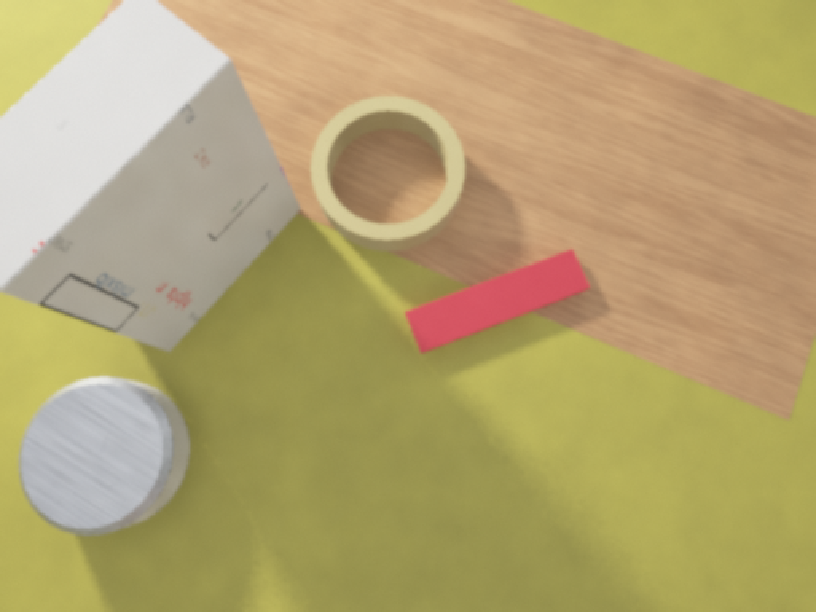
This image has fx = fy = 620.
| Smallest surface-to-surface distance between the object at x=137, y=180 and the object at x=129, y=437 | 2.3 centimetres |
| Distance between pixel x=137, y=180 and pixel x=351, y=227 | 14.8 centimetres |
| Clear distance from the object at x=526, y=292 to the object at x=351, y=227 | 3.9 centimetres |
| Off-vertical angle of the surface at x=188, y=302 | 0 deg |
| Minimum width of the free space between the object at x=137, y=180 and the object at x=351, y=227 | 1.2 centimetres |
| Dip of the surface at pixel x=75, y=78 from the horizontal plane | 0 deg |
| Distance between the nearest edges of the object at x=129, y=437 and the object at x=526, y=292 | 14.7 centimetres |
